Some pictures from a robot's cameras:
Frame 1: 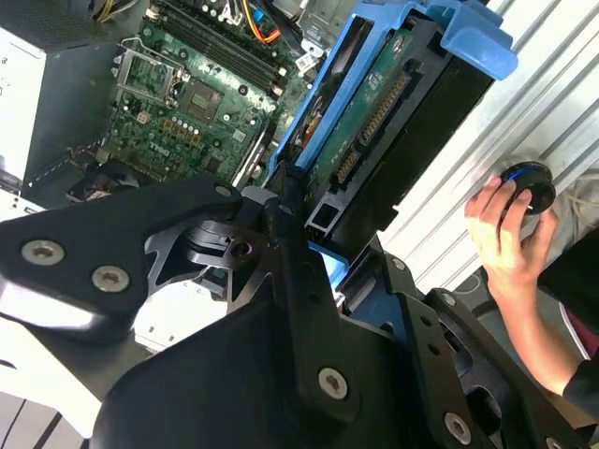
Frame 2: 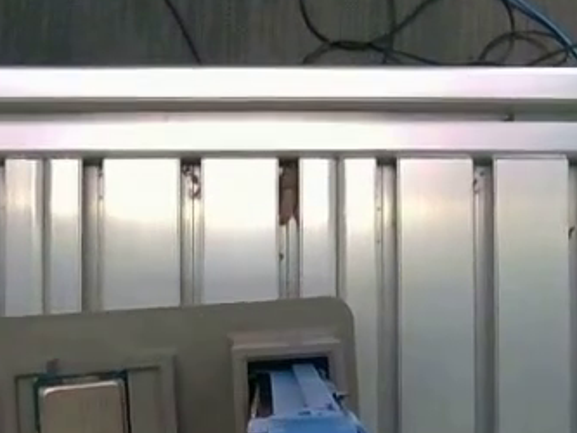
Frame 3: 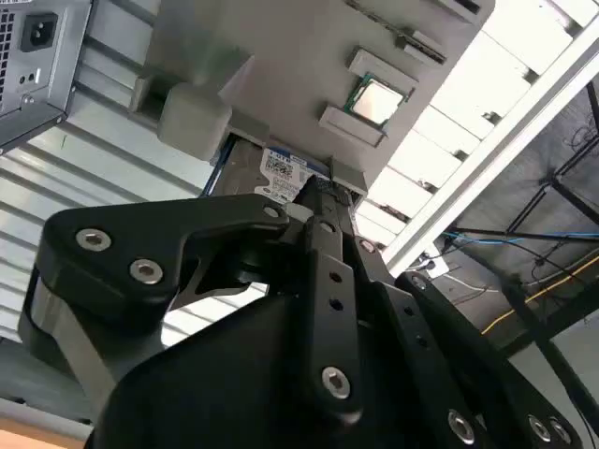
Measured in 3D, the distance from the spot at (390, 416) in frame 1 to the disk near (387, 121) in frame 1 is 78 mm.
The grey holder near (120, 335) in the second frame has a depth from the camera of 265 mm.
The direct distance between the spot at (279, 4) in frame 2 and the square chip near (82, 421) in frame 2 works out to 1004 mm.
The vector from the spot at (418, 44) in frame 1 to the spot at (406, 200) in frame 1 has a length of 417 mm.
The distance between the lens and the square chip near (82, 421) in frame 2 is 253 mm.
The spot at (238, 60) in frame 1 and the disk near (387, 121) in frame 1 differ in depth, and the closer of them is the disk near (387, 121) in frame 1.
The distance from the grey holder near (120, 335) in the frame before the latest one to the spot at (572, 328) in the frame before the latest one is 185 mm.
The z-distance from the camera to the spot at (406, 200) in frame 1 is 501 mm.
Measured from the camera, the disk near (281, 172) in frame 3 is 272 mm away.
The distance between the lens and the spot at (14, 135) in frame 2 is 280 mm.
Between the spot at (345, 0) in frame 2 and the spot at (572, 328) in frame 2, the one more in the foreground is the spot at (572, 328) in frame 2.
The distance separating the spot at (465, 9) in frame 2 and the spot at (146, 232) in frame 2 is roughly 1023 mm.
